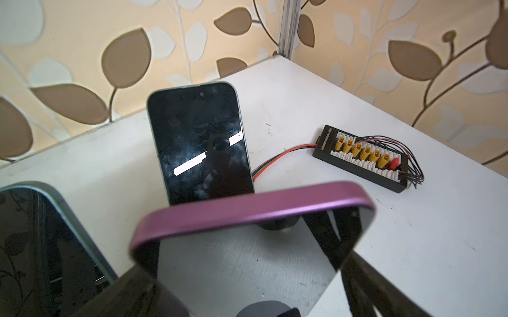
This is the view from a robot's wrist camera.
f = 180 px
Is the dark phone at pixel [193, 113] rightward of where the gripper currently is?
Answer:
No.
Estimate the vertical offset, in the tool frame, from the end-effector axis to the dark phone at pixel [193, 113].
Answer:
Up 54 mm.
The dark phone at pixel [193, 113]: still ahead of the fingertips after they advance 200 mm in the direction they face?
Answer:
No.
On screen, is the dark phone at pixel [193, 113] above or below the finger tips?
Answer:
Above.
